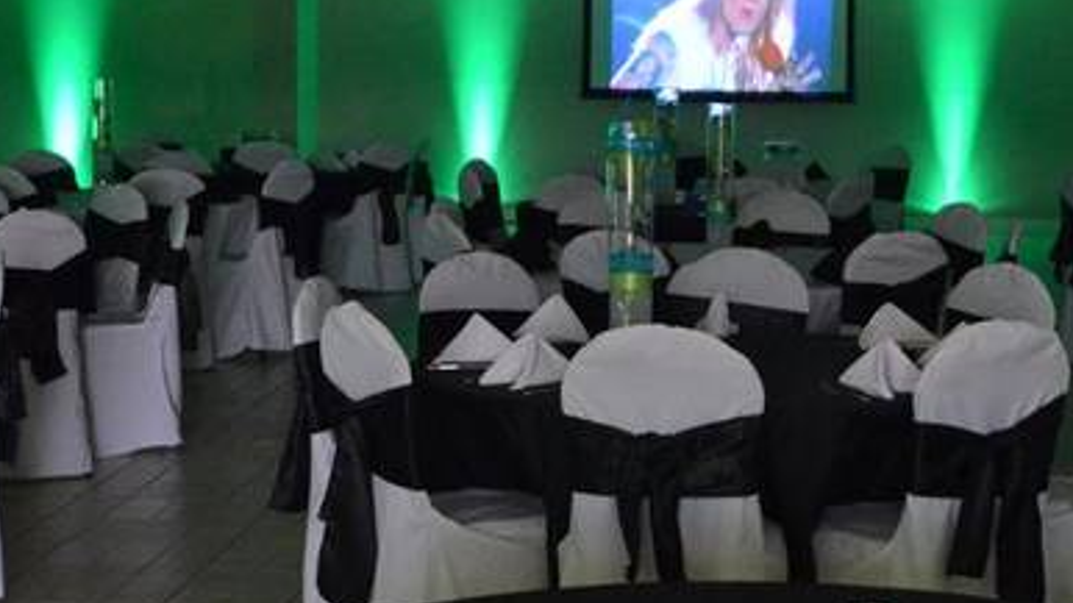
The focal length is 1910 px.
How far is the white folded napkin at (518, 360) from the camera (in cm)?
461.7
